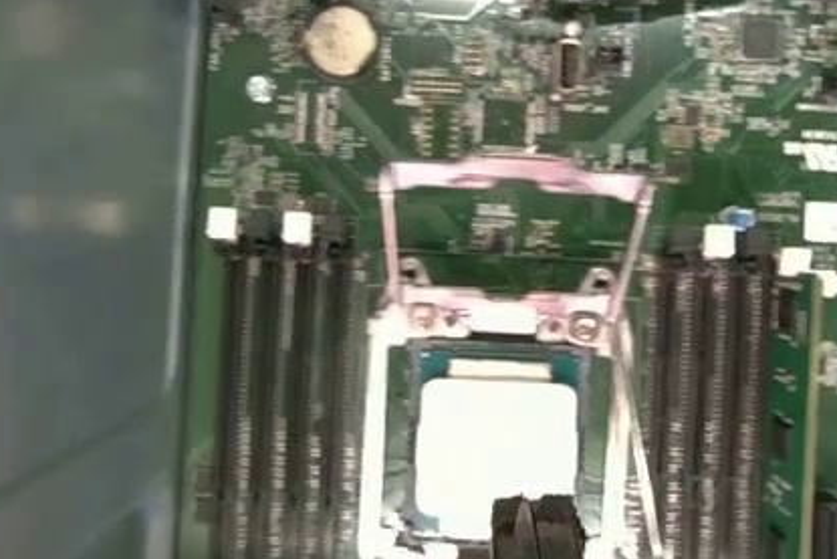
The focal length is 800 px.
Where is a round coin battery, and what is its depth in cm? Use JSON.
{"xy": [337, 41], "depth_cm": 22.9}
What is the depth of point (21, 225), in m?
0.150
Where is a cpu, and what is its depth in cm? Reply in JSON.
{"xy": [493, 442], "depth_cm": 22.4}
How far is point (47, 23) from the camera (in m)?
0.156
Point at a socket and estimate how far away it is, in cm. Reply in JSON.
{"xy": [378, 455], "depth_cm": 22.9}
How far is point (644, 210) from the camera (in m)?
0.234
